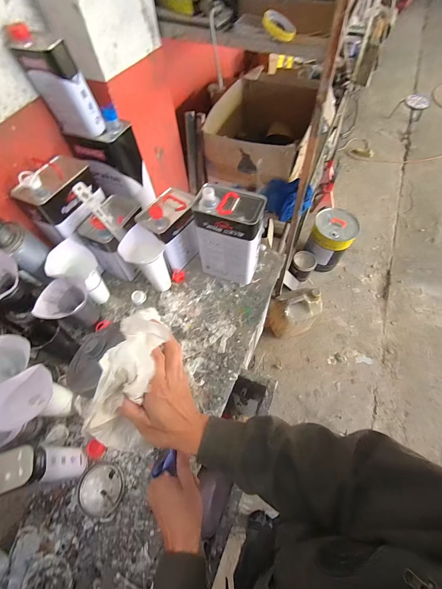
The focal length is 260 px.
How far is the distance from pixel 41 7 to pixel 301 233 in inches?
66.95

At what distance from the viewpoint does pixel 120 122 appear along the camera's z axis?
722 mm

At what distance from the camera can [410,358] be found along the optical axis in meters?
1.491

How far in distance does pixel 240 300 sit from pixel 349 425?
3.526ft

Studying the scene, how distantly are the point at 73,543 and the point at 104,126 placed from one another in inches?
37.04

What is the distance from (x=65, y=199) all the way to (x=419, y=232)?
7.189 feet

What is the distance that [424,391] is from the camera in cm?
139.5

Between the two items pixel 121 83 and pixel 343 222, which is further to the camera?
pixel 343 222

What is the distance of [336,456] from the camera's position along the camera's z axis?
303 mm

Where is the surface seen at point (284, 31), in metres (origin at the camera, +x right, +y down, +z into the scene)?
(0.166, -0.685, 0.695)

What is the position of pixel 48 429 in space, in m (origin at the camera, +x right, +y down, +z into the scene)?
(-0.418, 0.329, 0.649)

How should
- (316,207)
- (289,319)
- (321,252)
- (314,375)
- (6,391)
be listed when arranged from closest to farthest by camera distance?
(6,391), (289,319), (314,375), (321,252), (316,207)

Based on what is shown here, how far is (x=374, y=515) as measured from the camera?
0.270 metres

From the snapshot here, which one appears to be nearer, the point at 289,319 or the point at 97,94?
the point at 97,94

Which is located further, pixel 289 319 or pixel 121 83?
pixel 289 319

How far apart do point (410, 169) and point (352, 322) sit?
1.584 meters

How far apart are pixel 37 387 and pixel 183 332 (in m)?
0.351

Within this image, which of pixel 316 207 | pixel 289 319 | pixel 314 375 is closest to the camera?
pixel 289 319

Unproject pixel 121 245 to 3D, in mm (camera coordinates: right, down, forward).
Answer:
(-256, -126, 695)

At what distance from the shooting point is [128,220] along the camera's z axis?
2.413ft

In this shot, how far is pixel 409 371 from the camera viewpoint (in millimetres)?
1456

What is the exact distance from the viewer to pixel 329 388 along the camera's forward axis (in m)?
1.443

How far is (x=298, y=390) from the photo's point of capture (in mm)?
1434
